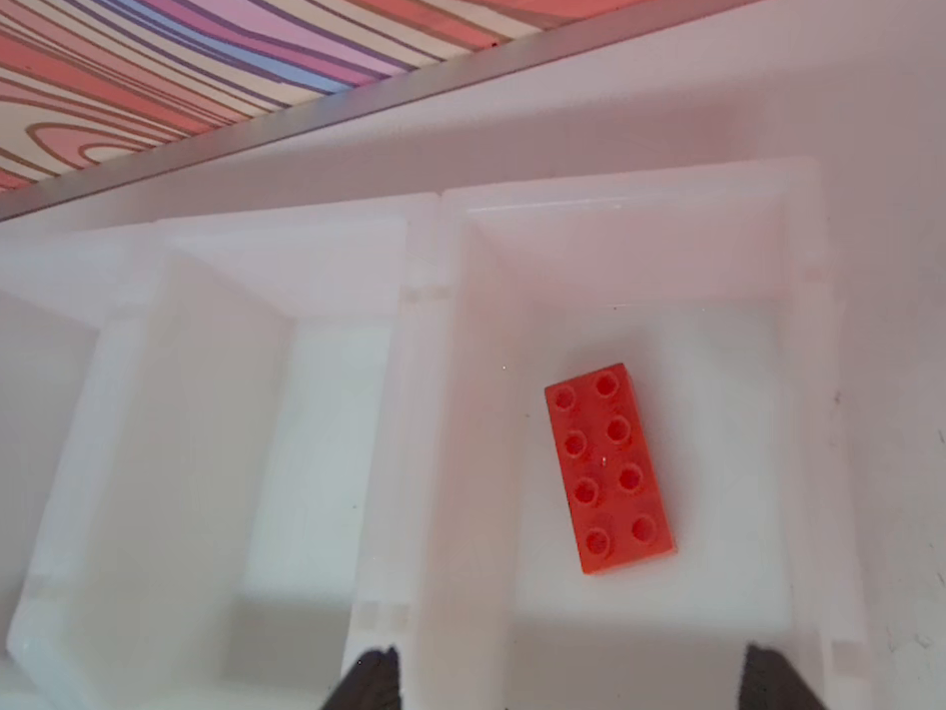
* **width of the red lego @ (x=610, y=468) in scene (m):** 0.032
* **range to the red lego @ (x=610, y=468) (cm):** 23.3
